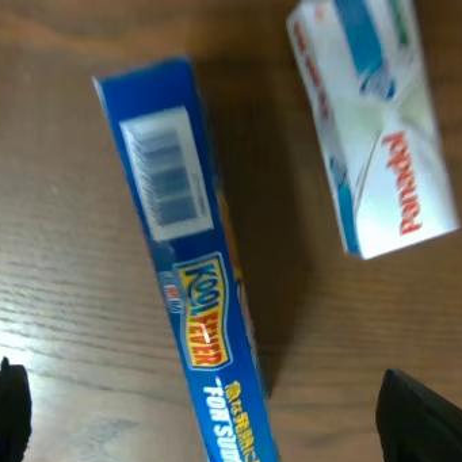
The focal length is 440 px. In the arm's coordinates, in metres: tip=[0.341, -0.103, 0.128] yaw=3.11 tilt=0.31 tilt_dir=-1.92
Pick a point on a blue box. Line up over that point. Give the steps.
Blue box: at (148, 96)
Spot straight below the gripper: (191, 343)
Error right in the image ≈ -0.011 m
Error up in the image ≈ 0.070 m
Image right, in the arm's axes = (cos(yaw), sin(yaw)) = (cos(3.11), sin(3.11)) = (-1.000, 0.032)
Image up, in the arm's axes = (-sin(yaw), cos(yaw)) = (-0.032, -1.000)
Move = error right × image right + error up × image up = -0.011 × (-1.000, 0.032) + 0.070 × (-0.032, -1.000) = (0.009, -0.070) m
New position = tip + move = (0.341, -0.103) + (0.009, -0.070) = (0.350, -0.173) m
Distance to move = √(0.009² + (-0.070)²) = 0.071 m
Already lined up (within 0.02 m)? 0.071 ≥ 0.02, so no
